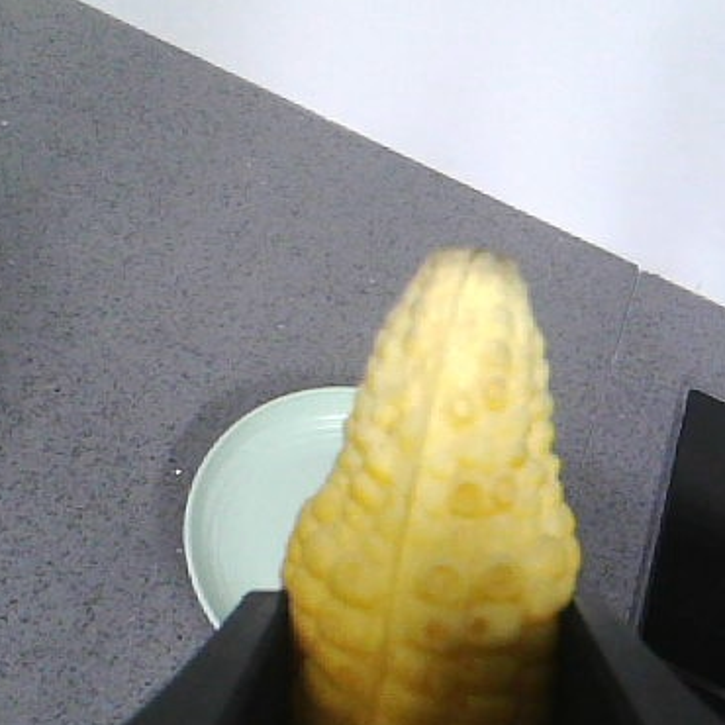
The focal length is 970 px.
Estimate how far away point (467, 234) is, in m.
0.718
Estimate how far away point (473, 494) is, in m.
0.100
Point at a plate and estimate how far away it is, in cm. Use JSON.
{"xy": [273, 461], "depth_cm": 55.2}
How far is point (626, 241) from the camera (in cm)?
74.3
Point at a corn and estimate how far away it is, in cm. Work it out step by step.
Position in the image: (434, 551)
Edge pixels: (285, 583), (571, 594)
Size in pixels = √((571 - 285)² + (594 - 583)²) = 286 px
Actual size ≈ 3.2 cm
Depth = focal length × actual size / size in pixels = 970 × 3.2 / 286 = 10.9 cm
